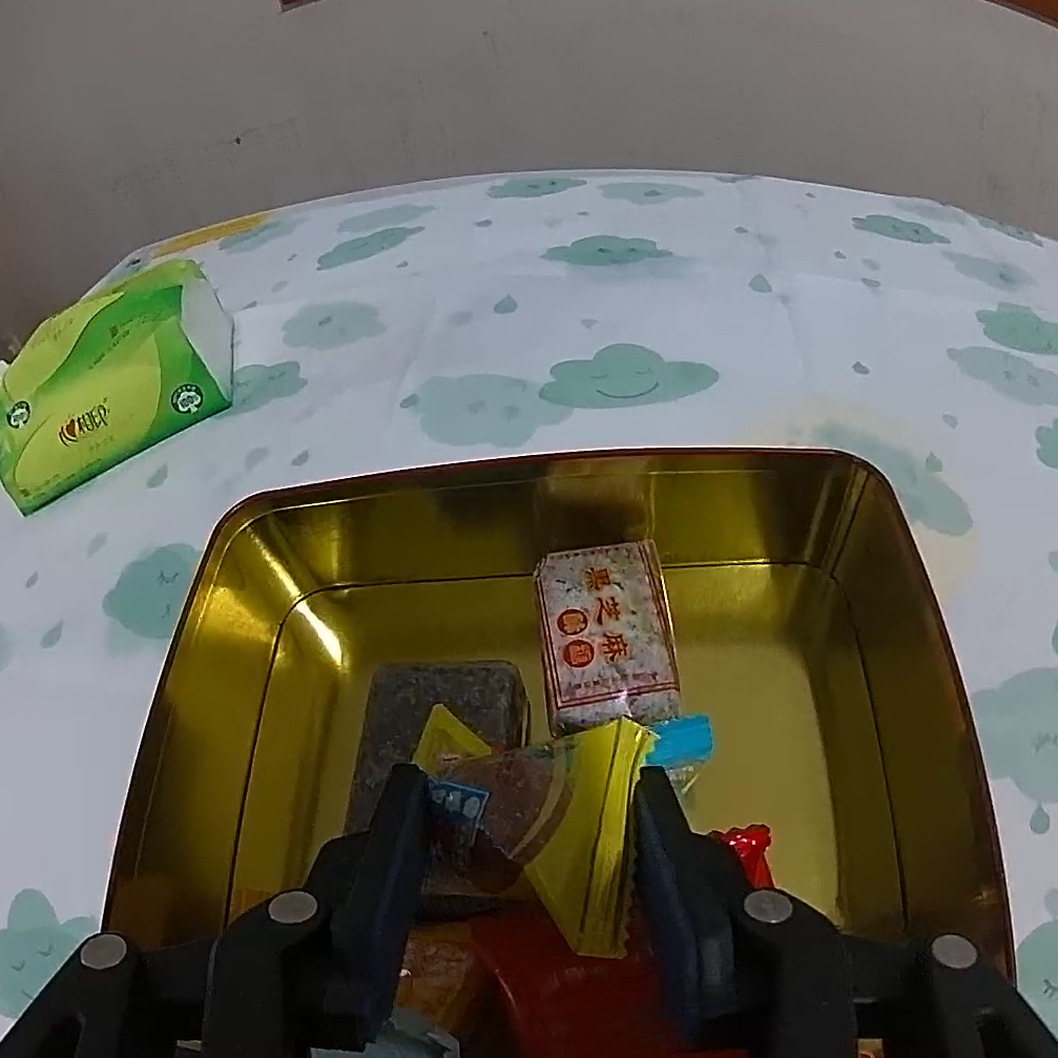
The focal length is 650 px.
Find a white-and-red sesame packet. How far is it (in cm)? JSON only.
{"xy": [609, 634], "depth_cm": 15.3}
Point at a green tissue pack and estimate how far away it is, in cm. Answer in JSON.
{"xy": [112, 400], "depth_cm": 24.2}
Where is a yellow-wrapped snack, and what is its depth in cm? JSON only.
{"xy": [557, 810], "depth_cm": 10.6}
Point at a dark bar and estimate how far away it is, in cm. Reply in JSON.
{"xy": [405, 717], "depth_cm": 14.7}
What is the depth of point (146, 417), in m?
0.256
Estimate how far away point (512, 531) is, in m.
0.175
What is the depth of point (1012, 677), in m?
0.154
